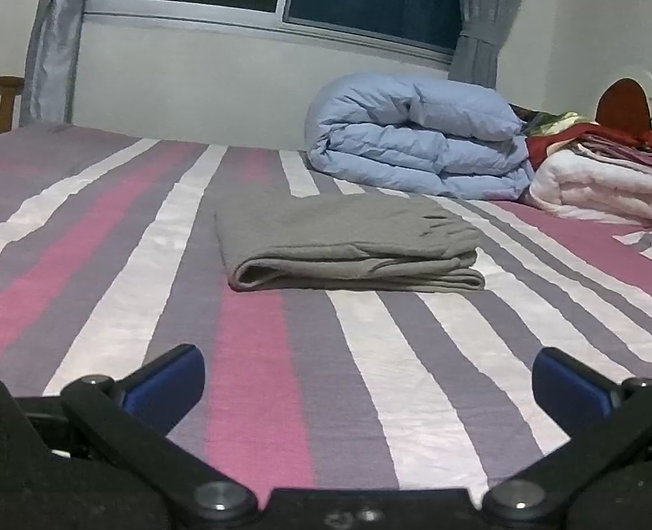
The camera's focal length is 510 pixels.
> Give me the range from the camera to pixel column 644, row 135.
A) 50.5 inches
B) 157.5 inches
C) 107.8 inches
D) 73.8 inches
A
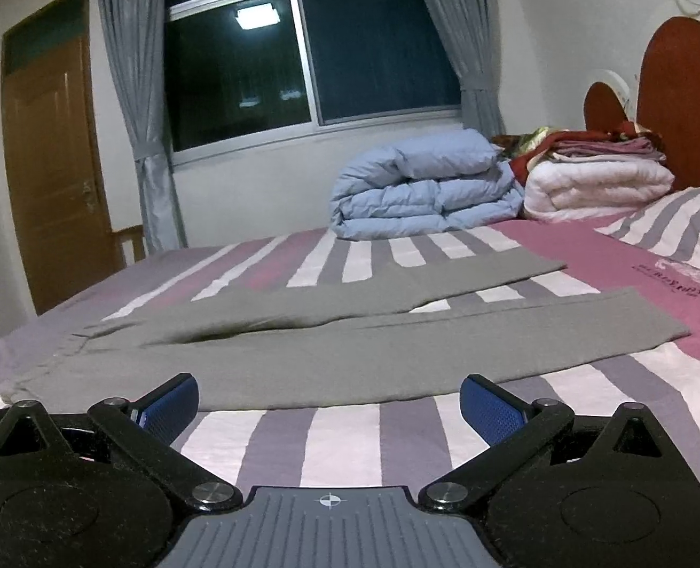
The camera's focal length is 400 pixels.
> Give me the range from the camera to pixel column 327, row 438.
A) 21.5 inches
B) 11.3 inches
B
